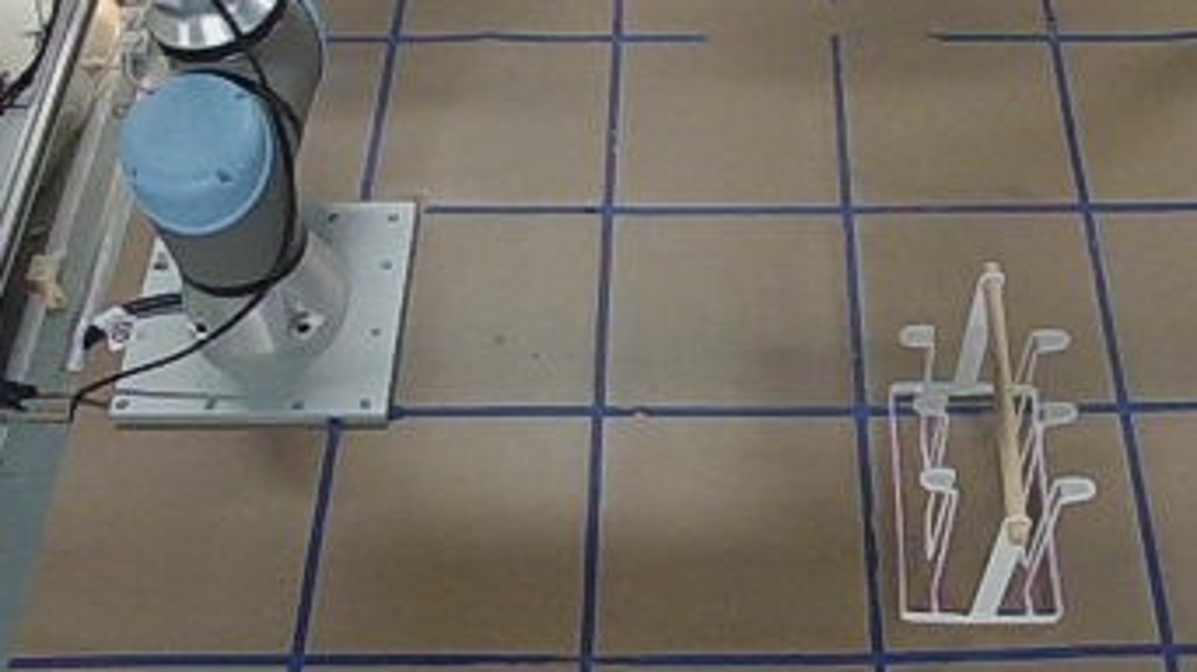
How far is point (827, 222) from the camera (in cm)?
129.0
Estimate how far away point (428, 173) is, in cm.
131.5
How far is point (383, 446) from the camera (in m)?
1.17
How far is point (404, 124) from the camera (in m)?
1.35
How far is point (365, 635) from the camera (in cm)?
107.4
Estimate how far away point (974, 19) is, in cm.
143.7
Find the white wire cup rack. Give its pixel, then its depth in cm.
(974, 498), 112.6 cm
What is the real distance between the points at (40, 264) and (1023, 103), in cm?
175.8
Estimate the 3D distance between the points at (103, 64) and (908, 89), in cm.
181.6
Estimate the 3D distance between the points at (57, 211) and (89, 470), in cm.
141.5
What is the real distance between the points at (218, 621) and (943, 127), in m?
0.86
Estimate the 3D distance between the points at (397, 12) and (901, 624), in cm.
89.9
